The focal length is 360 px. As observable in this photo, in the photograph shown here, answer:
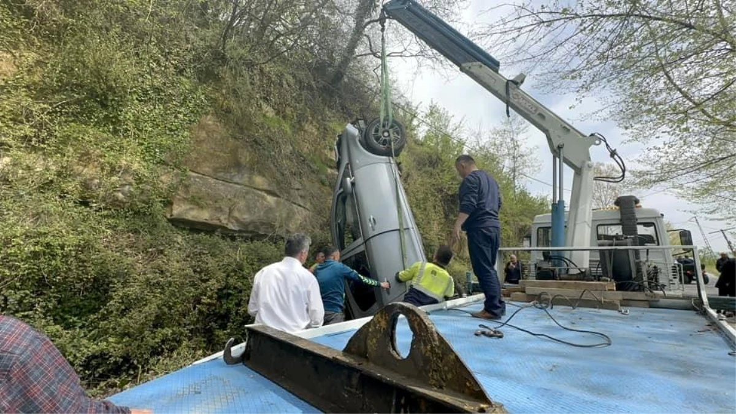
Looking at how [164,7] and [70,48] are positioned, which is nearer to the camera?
[70,48]

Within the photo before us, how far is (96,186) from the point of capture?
4910 mm

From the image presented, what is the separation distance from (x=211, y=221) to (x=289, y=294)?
153 inches

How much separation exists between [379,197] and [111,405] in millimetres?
4425

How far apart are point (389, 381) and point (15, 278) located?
14.1 feet

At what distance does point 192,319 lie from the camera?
4516 millimetres

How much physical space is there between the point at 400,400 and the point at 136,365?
403cm

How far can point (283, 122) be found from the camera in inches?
330

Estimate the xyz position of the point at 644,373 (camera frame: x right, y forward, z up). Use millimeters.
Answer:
(1438, 1888, -866)

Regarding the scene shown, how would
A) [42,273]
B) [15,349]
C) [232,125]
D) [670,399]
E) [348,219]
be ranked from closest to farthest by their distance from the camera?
1. [15,349]
2. [670,399]
3. [42,273]
4. [348,219]
5. [232,125]

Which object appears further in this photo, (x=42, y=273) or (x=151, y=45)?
(x=151, y=45)

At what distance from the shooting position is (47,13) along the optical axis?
17.3 feet

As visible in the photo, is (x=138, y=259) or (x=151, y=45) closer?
(x=138, y=259)

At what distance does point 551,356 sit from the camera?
7.29 feet

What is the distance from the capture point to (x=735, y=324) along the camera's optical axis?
449cm

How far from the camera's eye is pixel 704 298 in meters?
3.55

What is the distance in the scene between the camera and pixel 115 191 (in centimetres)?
505

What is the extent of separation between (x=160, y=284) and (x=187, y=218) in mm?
1654

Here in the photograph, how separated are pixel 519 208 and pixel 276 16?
40.2 ft

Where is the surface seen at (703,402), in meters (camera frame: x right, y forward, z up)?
(1.44, 1.56, -0.84)

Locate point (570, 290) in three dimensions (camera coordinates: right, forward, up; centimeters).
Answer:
(228, 410, -94)

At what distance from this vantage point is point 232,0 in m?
7.44

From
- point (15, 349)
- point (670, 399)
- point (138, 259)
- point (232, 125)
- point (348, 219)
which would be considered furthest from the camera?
point (232, 125)
